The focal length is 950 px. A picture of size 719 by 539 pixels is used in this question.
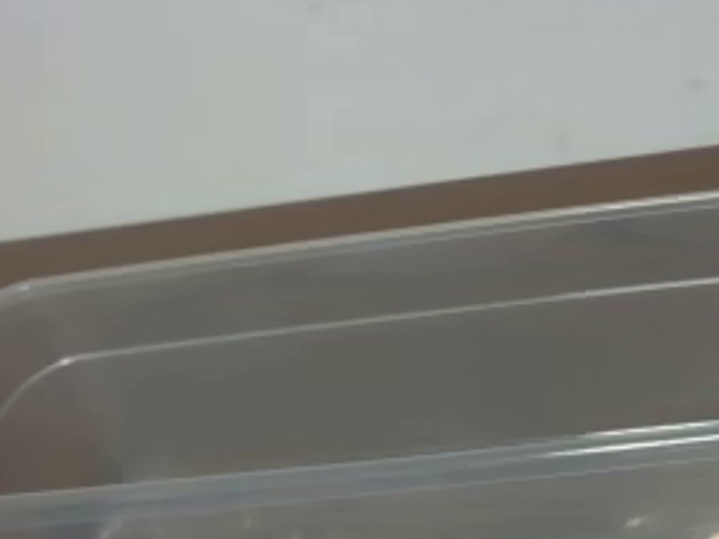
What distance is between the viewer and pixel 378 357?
373mm

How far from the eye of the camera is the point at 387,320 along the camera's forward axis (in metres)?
0.363

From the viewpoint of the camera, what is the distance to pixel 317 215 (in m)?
0.640

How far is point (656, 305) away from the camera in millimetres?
333

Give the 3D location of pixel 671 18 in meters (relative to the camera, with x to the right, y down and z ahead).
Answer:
(0.184, -0.151, 0.541)

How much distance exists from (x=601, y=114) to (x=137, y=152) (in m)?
0.307

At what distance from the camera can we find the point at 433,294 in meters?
0.352

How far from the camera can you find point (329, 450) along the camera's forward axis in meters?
0.404

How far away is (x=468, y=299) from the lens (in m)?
0.350

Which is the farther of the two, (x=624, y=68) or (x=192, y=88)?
(x=192, y=88)

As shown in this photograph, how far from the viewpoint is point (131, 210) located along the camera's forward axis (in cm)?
70.3

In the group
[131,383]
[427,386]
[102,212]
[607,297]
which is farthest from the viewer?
[102,212]

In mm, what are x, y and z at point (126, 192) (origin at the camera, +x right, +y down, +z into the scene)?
(-151, -51, 697)

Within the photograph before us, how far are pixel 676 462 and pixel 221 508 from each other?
122 millimetres

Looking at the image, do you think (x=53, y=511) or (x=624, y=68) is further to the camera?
(x=624, y=68)

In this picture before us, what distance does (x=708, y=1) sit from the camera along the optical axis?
53.1 centimetres

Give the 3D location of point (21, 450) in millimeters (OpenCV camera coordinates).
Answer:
(-127, 72, 407)

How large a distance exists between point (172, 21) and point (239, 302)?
306mm

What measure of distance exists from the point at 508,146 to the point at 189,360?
0.957 ft

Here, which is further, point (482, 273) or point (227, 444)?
point (227, 444)

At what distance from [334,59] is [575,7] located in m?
0.153

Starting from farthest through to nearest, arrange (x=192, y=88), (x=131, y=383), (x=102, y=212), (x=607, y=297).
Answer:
1. (x=102, y=212)
2. (x=192, y=88)
3. (x=131, y=383)
4. (x=607, y=297)

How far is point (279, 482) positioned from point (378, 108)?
0.394 metres
